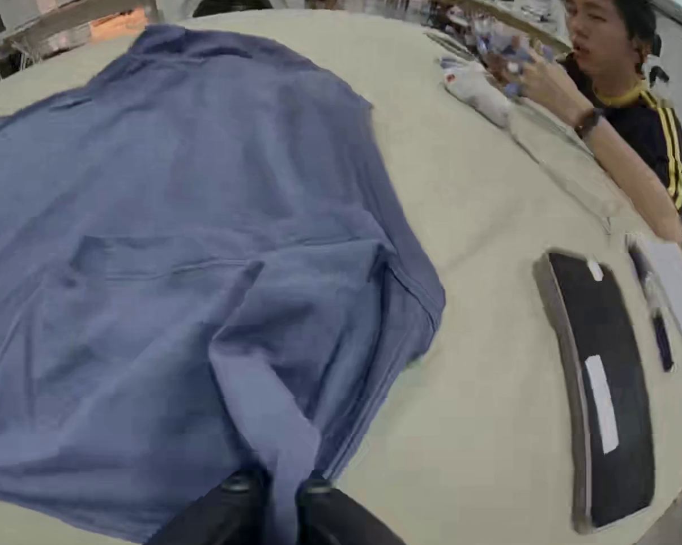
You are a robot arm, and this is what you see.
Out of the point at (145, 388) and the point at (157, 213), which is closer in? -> point at (145, 388)
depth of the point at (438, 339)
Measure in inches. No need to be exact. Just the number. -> 6
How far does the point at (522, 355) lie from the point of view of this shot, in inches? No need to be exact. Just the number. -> 6
